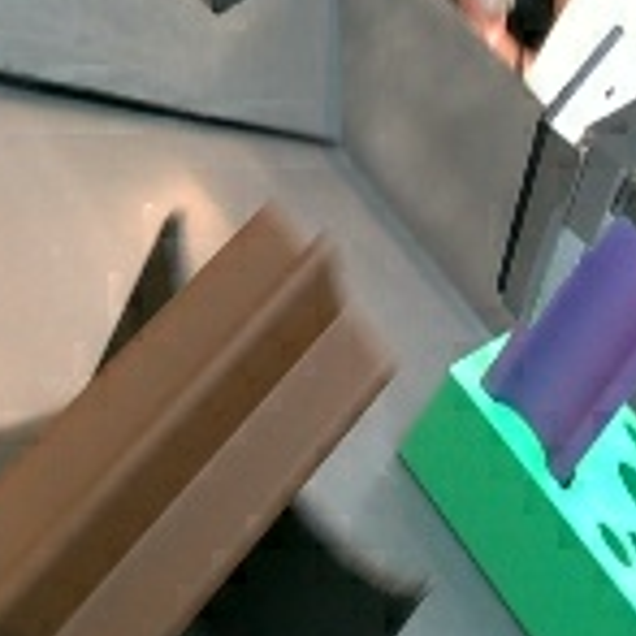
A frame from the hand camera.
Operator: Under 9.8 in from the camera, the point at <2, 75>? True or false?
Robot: false
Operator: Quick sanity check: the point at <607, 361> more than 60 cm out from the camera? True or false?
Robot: false
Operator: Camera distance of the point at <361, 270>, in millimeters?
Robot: 513 mm
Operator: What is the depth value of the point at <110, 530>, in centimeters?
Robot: 16.2 cm
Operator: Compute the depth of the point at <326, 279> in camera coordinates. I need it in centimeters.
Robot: 17.6 cm
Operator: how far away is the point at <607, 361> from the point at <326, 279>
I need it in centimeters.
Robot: 22.8 cm
